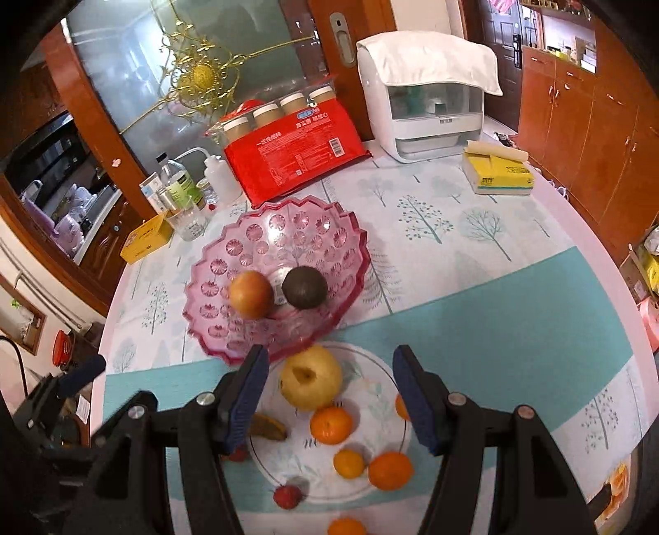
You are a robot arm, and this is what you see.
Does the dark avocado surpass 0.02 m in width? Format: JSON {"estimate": true}
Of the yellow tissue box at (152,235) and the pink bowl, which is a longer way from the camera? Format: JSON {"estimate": "yellow tissue box"}
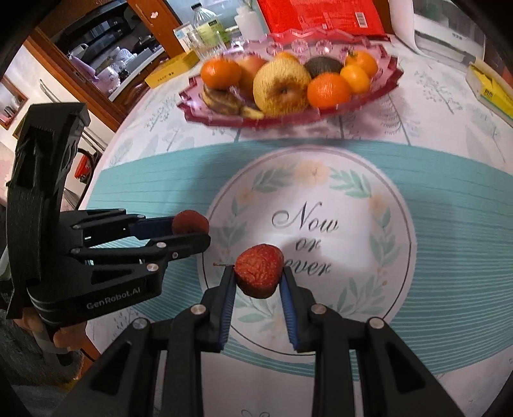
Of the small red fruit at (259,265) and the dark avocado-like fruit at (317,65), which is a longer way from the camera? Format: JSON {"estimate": "dark avocado-like fruit"}
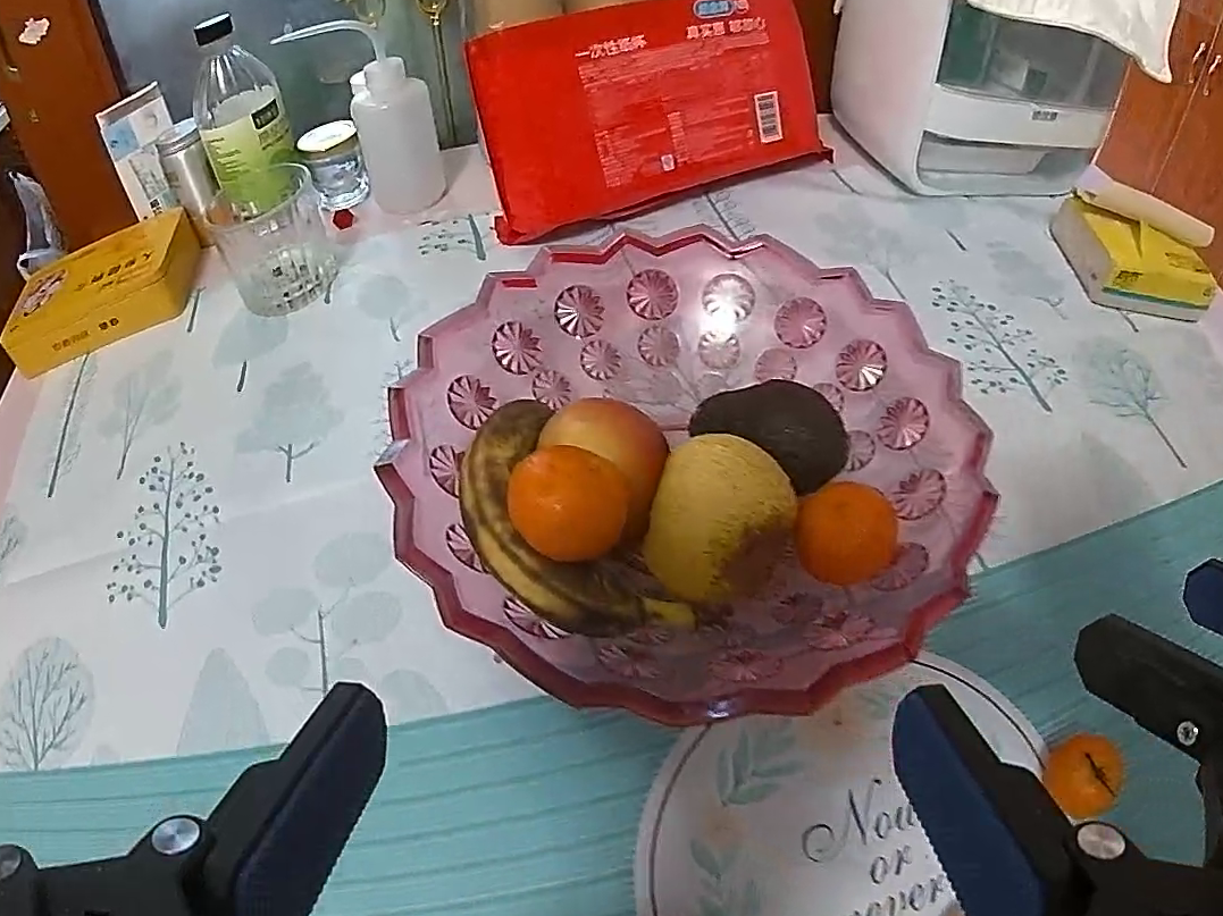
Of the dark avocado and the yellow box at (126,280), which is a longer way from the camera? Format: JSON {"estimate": "yellow box"}
